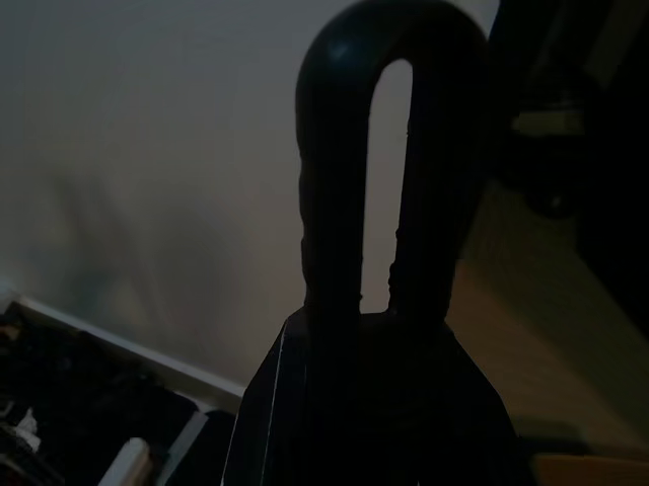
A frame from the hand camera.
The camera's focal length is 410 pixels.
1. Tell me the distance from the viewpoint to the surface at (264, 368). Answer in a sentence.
The range from the camera to the surface at (264, 368) is 0.074 m.
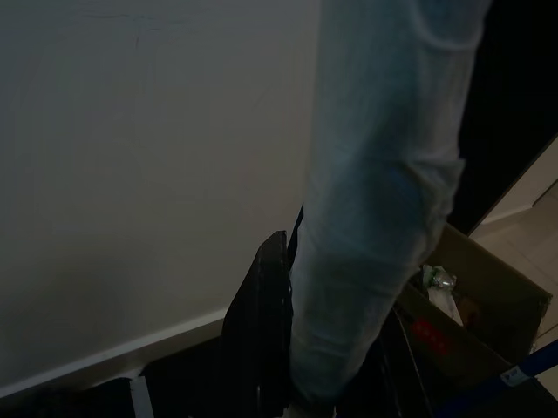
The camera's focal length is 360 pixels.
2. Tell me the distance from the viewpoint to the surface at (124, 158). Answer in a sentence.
The range from the camera to the surface at (124, 158) is 0.369 m.
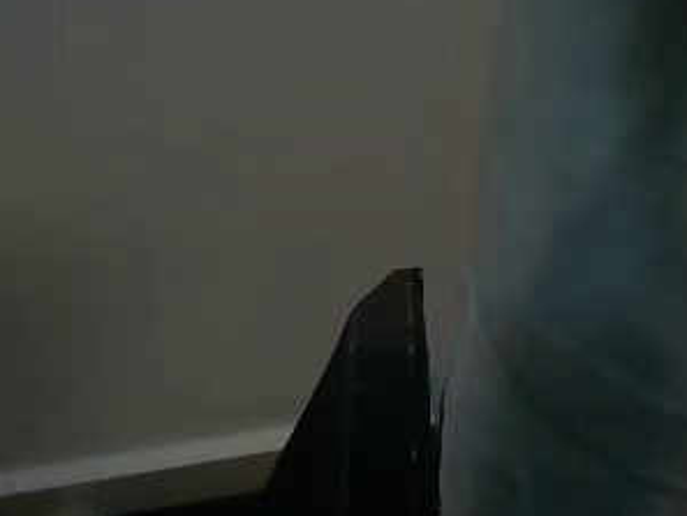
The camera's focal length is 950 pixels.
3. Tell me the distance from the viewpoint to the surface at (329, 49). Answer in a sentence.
The range from the camera to the surface at (329, 49) is 0.393 m.
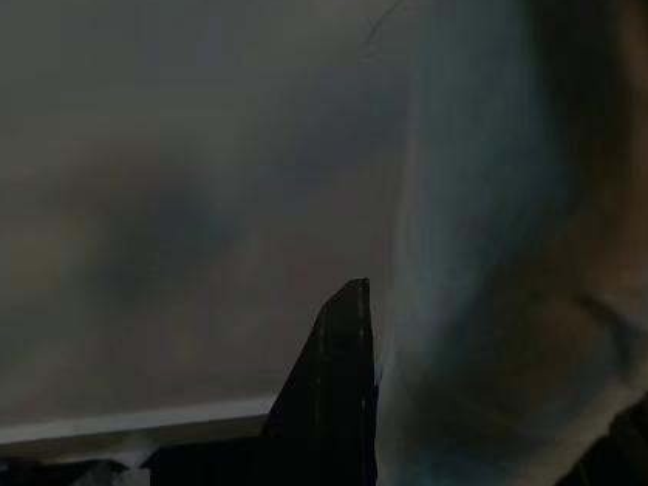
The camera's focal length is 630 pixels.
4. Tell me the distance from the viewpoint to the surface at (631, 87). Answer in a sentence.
The range from the camera to the surface at (631, 87) is 0.058 m.
